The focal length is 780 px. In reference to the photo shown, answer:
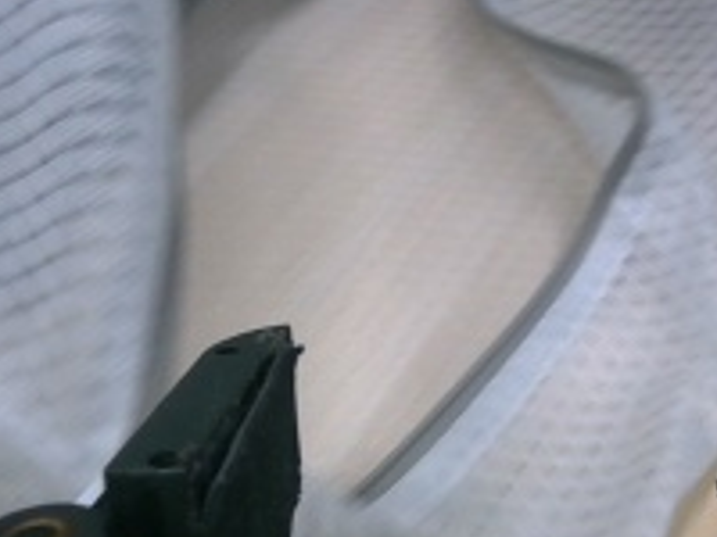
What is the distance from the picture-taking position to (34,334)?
0.642ft

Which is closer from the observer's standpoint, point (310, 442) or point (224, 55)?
point (310, 442)

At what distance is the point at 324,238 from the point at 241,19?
9.1cm

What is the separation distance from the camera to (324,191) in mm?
224

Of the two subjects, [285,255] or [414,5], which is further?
[414,5]

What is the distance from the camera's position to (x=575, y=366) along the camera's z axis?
0.19 m

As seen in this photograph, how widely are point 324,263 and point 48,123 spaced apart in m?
0.07

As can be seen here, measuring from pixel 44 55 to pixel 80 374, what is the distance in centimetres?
7.5

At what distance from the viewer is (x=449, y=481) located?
0.567 ft

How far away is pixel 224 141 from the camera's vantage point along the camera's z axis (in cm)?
23.4

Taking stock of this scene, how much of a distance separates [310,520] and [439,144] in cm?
11.8

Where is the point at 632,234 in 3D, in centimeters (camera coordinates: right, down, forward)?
(7.6, -0.9, 20.8)

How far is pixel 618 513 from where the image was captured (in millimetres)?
170

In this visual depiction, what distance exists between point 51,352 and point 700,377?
6.25 inches

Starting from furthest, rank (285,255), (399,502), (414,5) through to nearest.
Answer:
(414,5) > (285,255) > (399,502)

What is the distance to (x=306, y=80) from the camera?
247 mm

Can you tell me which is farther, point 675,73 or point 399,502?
point 675,73

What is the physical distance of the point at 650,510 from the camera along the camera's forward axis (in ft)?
0.56

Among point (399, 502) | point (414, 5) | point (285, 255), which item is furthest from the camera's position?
point (414, 5)

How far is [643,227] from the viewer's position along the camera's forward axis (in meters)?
0.21

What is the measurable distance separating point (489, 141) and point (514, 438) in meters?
0.10

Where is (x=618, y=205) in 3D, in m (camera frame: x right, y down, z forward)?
(0.073, -0.018, 0.214)

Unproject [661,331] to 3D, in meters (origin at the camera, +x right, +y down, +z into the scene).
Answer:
(0.079, 0.016, 0.194)
